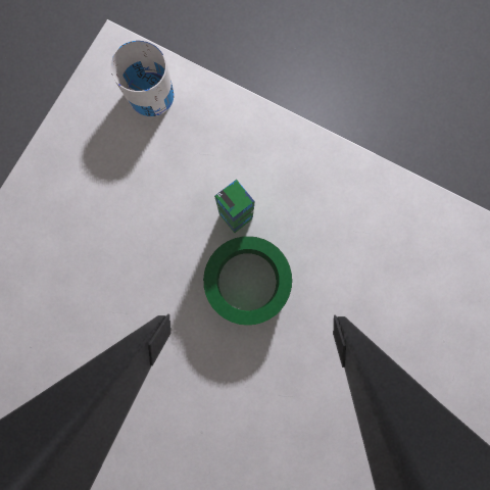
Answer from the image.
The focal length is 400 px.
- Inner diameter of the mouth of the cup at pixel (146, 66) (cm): 6
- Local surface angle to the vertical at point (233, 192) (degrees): 90
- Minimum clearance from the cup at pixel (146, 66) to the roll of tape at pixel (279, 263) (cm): 21
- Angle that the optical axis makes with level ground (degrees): 82
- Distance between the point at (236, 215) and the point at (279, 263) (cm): 9
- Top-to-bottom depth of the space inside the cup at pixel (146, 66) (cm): 7
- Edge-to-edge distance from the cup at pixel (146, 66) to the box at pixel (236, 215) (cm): 16
